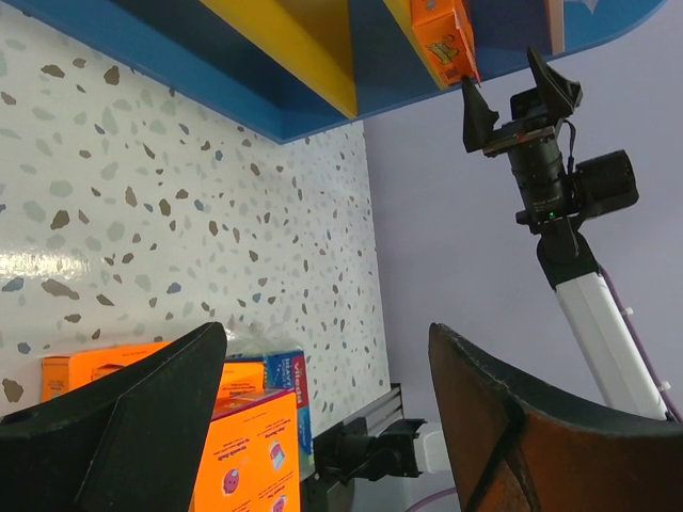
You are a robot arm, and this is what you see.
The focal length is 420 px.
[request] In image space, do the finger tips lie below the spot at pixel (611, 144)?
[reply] Yes.
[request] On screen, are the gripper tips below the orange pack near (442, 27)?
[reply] Yes.
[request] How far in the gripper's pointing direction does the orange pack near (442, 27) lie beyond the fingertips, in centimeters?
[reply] Roughly 35 cm ahead of the tips.
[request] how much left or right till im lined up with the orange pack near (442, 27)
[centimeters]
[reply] Maybe 10 cm right.
